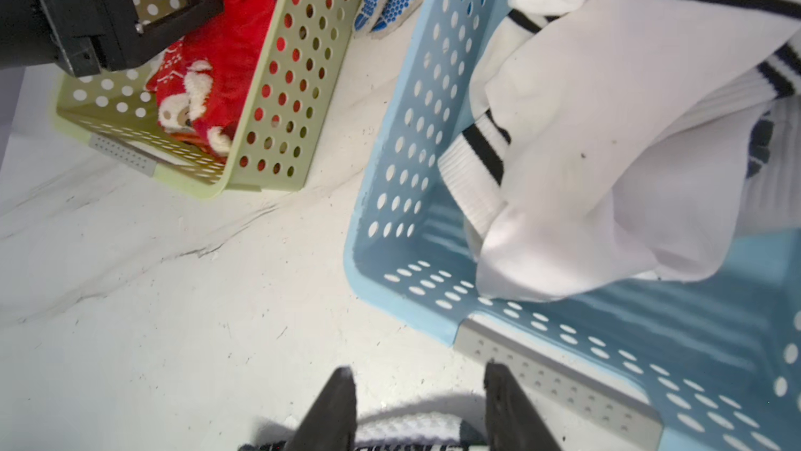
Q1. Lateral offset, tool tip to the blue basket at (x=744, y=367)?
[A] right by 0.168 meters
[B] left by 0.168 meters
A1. A

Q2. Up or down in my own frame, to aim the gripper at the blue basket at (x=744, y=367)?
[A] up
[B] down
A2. B

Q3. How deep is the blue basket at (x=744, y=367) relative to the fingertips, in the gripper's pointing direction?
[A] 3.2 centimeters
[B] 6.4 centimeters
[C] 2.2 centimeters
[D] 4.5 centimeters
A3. B

